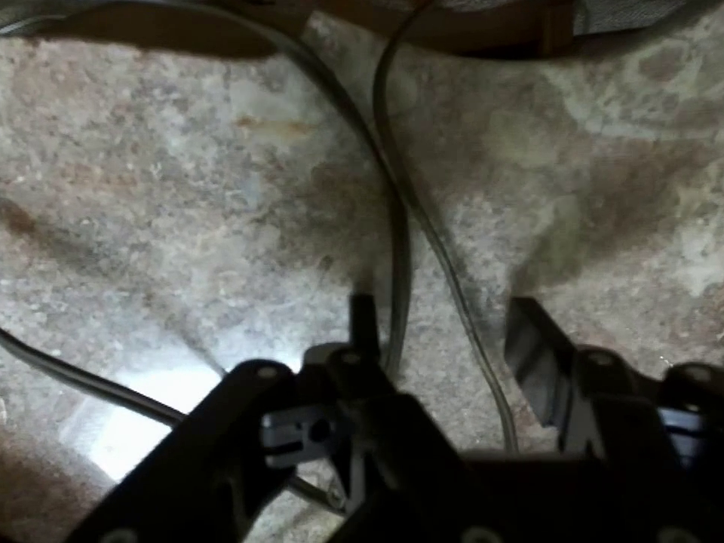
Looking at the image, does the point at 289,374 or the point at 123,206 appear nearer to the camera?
the point at 289,374

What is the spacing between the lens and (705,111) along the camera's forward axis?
158 mm

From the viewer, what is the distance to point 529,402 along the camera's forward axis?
0.150 meters

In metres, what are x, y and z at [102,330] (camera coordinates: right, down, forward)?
(-0.080, 0.018, 0.167)

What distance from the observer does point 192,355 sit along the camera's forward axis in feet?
0.567

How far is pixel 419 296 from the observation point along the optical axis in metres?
0.171

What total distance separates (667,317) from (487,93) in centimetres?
9.3

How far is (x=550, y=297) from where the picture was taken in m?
0.174

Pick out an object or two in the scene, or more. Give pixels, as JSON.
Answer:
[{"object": "thicker strand", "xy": [400, 280]}]

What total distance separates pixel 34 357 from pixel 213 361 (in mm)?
53

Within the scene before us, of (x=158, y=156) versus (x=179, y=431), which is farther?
(x=158, y=156)

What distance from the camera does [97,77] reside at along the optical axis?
0.479ft

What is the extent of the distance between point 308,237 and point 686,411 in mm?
103

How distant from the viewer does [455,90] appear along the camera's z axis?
0.152 m

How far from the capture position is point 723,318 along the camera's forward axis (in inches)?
7.15

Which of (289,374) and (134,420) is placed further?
(134,420)

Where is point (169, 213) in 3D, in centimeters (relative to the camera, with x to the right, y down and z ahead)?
(-5.6, -1.7, 15.9)

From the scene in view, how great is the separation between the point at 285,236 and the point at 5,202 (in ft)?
0.259
